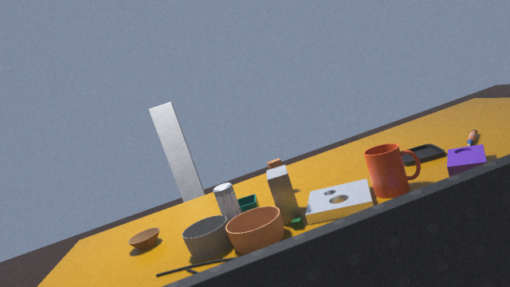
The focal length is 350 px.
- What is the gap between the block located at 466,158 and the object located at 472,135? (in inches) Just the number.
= 3.3
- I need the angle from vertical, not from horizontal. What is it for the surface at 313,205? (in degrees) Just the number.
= 90
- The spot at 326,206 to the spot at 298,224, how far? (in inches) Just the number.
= 3.3
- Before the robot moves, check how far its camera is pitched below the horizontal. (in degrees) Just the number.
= 9
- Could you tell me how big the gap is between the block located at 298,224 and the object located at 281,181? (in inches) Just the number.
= 1.0
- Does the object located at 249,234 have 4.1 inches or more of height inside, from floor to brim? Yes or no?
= no
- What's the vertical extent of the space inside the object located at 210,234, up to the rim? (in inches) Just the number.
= 2.4
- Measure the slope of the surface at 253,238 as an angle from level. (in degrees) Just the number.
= 86
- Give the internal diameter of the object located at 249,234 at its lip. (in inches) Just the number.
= 5.2
